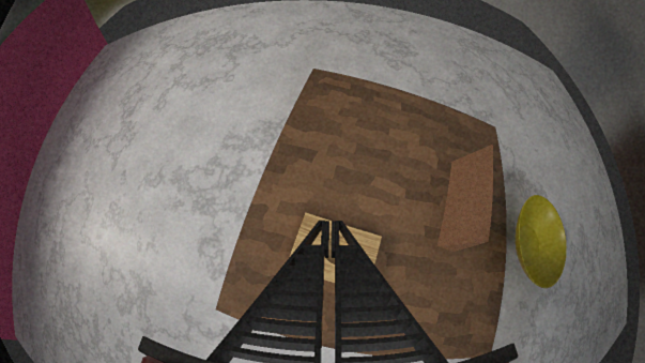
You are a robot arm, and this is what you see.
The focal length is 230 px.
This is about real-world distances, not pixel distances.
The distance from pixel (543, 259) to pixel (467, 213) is 7.7 inches.
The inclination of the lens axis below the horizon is 66°.
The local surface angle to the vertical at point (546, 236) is 49°.
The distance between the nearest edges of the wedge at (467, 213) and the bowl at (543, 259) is 2.9 inches.
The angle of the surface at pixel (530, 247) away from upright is 90°.
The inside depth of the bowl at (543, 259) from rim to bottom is 1.5 inches.
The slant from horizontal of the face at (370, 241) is 0°.
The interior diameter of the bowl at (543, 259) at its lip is 5.3 inches.
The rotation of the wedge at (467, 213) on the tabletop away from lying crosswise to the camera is 67°.
